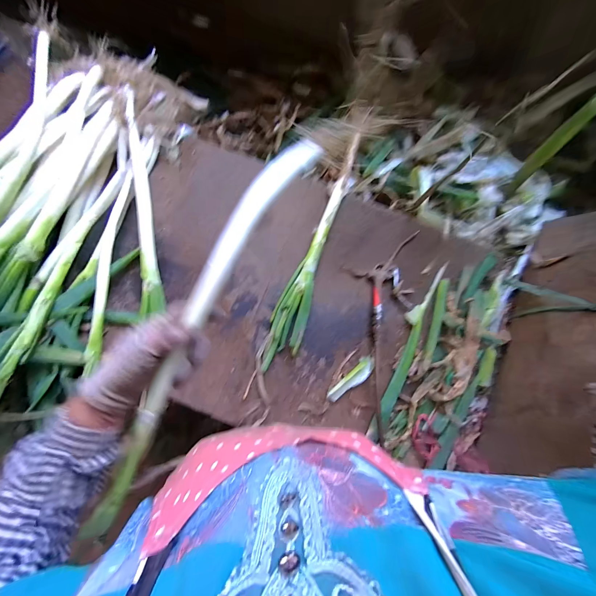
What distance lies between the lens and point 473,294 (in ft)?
1.871

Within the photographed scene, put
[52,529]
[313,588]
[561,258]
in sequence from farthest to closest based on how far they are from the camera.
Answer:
[561,258] → [52,529] → [313,588]

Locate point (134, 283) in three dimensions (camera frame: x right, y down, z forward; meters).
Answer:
(-0.377, -0.033, 0.597)

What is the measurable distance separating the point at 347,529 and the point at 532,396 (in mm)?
433

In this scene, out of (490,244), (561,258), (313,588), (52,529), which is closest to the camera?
(313,588)

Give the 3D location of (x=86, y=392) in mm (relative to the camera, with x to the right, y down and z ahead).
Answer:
(-230, 102, 280)

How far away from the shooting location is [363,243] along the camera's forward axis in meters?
0.604

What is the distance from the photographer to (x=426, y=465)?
0.517 meters

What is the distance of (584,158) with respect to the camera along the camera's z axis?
2.369 feet

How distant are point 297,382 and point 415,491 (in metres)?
0.345

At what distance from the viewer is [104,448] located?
0.978ft

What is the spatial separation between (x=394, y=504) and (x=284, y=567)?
10.2 centimetres

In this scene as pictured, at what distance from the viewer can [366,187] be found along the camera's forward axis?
29.46 inches

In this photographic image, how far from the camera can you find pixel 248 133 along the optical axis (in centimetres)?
84.2

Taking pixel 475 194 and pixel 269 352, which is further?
pixel 475 194

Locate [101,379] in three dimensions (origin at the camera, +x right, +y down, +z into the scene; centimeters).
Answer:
(-21.7, 9.0, 28.5)

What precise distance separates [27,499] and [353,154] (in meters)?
0.757

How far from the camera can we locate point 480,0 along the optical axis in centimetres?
62.8

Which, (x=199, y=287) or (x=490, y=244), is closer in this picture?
(x=199, y=287)

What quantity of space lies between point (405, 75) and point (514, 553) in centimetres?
94.5

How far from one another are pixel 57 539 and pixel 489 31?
124.1 cm

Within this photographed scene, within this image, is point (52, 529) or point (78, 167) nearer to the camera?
point (52, 529)

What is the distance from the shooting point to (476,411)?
1.775 feet
